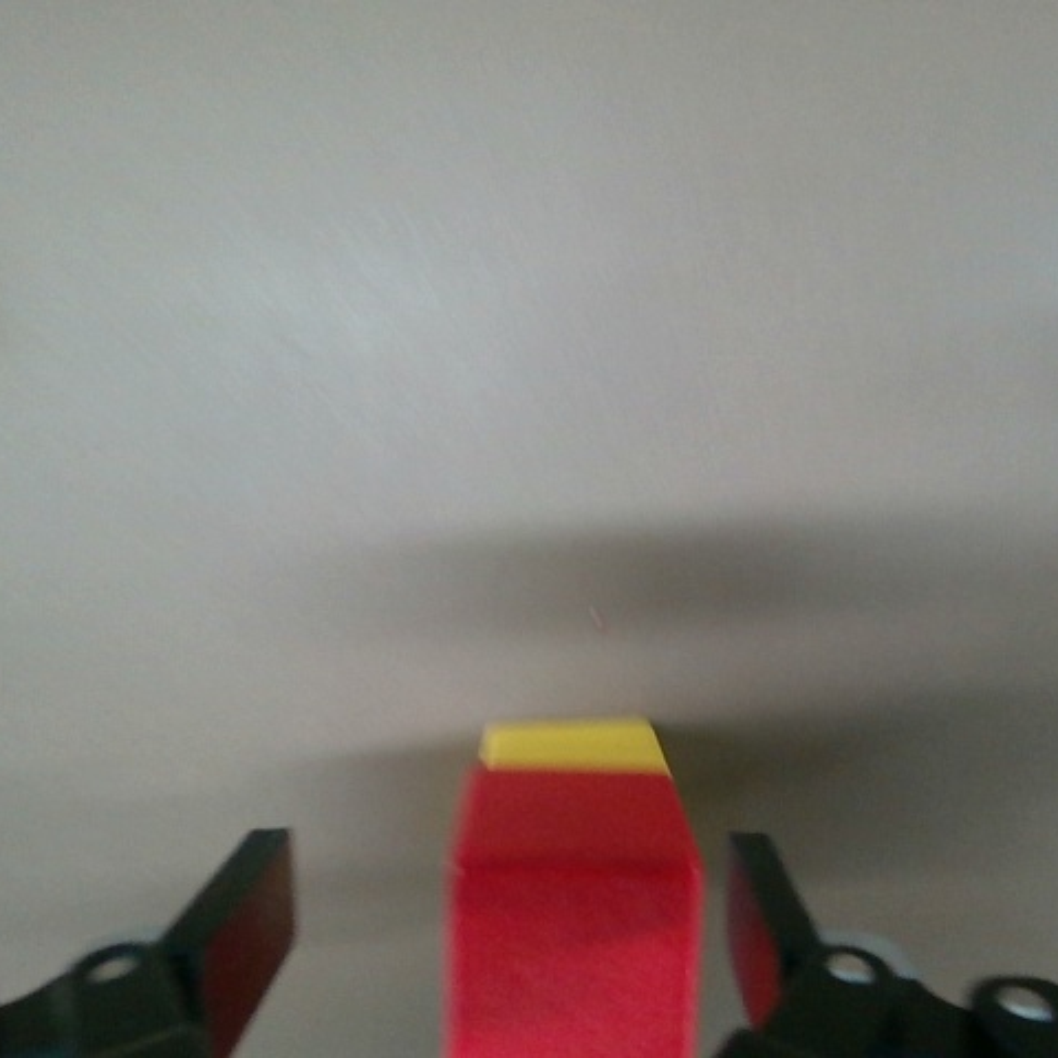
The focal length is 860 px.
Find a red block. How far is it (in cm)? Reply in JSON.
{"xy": [574, 871], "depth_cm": 17.5}
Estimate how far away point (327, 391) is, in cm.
24.7
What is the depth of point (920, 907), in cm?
26.9
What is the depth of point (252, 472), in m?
0.249
